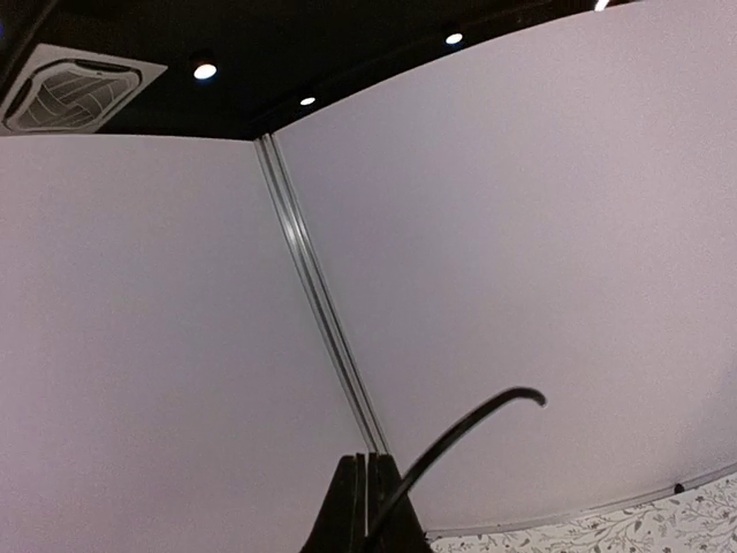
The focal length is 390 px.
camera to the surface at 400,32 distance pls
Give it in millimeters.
3218 millimeters
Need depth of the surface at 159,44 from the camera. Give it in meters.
2.019 meters
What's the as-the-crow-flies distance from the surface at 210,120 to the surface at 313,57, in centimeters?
120.5 centimeters
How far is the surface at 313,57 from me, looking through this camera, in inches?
122.8 inches
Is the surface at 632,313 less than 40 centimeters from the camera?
no
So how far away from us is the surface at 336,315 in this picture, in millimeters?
734 millimeters
